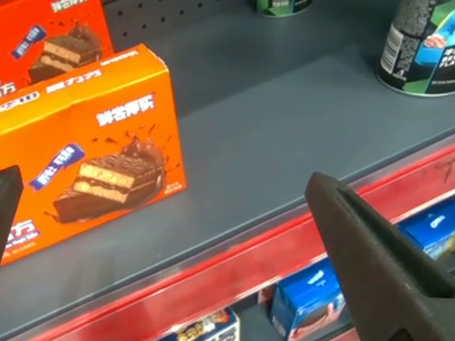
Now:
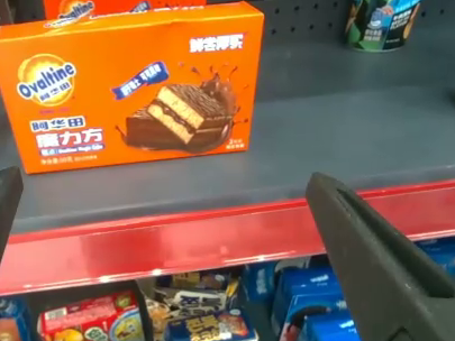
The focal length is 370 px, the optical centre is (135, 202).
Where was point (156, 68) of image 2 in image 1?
[69, 151]
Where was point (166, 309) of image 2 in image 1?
hidden
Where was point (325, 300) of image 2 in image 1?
hidden
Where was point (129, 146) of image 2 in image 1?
[65, 223]
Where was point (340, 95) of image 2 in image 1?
[264, 85]
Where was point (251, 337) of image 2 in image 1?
[233, 321]
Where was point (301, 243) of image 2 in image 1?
[261, 277]
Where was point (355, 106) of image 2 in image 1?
[281, 96]
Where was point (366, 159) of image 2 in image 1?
[304, 170]
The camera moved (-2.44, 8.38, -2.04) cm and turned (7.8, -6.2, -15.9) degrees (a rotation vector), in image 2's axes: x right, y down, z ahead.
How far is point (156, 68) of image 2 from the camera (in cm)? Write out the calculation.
In image 1: (69, 151)
Lens distortion: small
Without the rotation = (69, 151) rotated by (-7.8, 6.2, 15.9) degrees = (119, 191)
Disparity in y = 191 - 68 = 123 px
Pixels from centre = 191 - 202 = -11 px
Depth = (focal length * move down - pixels from centre * move ahead) / disparity = (370 * 8.38 - (-11) * (-2.04)) / 123 = (3100.6 - 22.44) / 123 = 3078.16 / 123 = 25.0 cm
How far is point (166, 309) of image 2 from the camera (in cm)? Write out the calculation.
In image 1: hidden, so can't triangulate
Depth by eye ~ 54.2 cm
